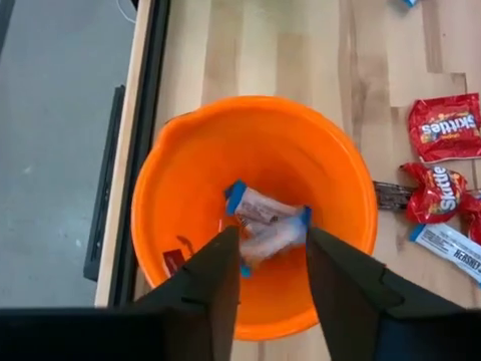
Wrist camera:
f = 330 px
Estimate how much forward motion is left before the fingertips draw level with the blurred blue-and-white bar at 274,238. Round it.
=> 17 cm
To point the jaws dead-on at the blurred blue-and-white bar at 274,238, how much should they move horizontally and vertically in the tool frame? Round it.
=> 2 cm right, then 9 cm down
